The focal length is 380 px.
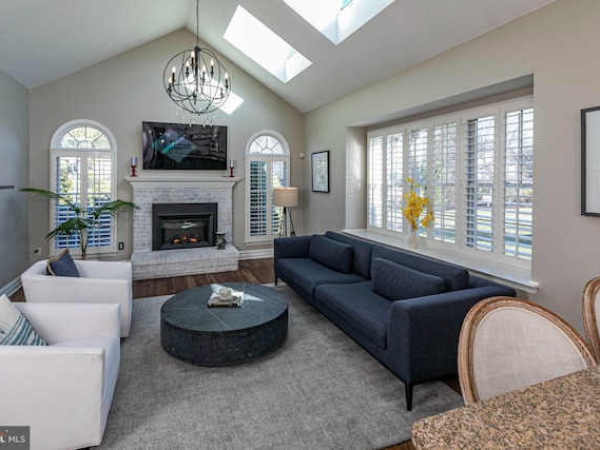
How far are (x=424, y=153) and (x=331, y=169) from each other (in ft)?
6.41

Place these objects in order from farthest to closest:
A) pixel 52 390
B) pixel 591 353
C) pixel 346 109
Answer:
pixel 346 109 > pixel 52 390 > pixel 591 353

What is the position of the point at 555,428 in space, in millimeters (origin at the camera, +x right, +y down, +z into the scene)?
(527, 420, 783)

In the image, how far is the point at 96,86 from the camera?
5.96m

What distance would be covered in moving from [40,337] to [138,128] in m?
4.66

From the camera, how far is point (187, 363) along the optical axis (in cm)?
308

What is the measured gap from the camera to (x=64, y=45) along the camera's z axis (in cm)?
478

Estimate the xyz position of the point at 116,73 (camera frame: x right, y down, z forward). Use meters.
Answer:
(-2.99, -2.47, 6.07)

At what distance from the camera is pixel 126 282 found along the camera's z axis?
338cm

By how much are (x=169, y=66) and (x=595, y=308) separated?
671 cm

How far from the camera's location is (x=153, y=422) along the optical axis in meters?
2.32

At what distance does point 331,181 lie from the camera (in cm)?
622

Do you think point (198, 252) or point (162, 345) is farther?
point (198, 252)

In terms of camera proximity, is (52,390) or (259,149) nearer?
(52,390)

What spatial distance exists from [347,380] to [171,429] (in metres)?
1.27

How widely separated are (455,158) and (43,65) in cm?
543

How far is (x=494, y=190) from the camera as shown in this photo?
11.8 feet

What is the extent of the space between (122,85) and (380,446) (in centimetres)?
629

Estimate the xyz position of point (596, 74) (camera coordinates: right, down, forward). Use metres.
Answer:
(1.93, -0.98, 2.48)

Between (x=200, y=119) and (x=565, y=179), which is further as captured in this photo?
(x=200, y=119)

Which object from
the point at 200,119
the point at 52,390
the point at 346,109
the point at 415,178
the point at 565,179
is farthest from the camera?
the point at 200,119

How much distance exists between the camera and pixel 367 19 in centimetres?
381

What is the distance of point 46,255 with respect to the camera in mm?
5890
